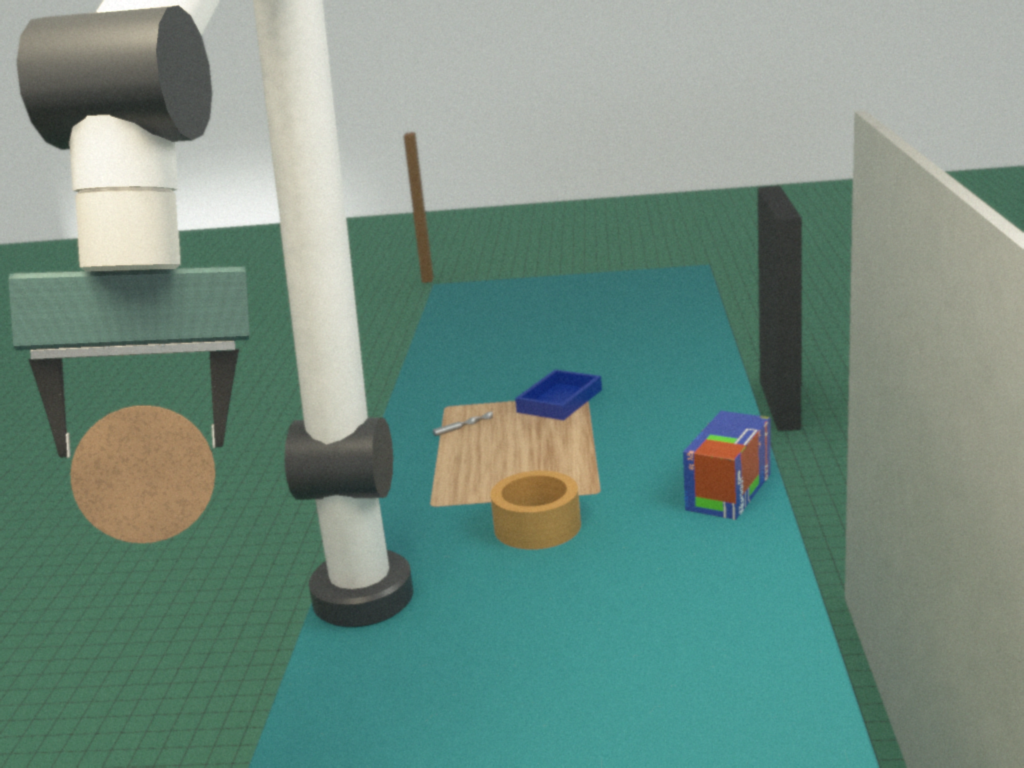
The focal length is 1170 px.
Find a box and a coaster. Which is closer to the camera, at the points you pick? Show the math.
Box: at (727, 464), depth ≈ 131.8 cm
Coaster: at (142, 474), depth ≈ 76.3 cm
Depths: 76.3 < 131.8
Closer: coaster
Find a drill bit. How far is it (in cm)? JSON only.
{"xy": [461, 424], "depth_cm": 164.0}
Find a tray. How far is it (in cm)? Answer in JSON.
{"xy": [558, 394], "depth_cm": 171.7}
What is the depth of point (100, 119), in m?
0.714
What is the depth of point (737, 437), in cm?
136.2
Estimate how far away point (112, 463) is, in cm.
75.8
